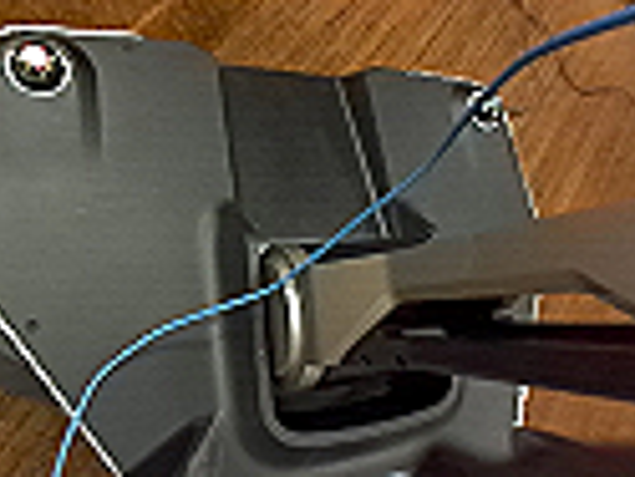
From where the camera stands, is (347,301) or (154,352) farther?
(154,352)

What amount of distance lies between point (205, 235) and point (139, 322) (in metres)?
0.095

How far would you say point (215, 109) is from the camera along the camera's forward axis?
462 millimetres

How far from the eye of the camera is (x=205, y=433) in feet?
0.367

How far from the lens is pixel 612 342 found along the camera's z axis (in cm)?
20.3

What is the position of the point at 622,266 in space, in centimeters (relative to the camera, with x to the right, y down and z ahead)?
(10.4, 1.0, 16.5)

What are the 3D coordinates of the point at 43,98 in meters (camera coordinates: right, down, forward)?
(-0.244, -0.124, 0.394)

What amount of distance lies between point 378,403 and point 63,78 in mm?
435

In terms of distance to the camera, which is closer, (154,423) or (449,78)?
(154,423)

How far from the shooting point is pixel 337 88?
605mm

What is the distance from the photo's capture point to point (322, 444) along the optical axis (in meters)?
0.392

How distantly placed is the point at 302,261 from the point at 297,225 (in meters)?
0.130

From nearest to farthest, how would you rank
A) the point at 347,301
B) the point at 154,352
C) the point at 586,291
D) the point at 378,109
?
1. the point at 586,291
2. the point at 347,301
3. the point at 154,352
4. the point at 378,109

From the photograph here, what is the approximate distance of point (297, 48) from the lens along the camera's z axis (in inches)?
34.25

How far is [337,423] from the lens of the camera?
1.376 feet

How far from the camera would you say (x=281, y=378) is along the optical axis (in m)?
0.368

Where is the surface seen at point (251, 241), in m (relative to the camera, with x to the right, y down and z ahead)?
(-0.058, 0.002, 0.396)

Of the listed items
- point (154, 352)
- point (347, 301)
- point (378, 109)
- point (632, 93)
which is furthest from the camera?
point (632, 93)

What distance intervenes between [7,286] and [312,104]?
15.31 inches

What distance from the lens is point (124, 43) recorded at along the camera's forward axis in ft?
1.459

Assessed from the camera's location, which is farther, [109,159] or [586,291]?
[109,159]

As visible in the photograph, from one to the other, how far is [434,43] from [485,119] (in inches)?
18.95

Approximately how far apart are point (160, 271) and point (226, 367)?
10.1 cm
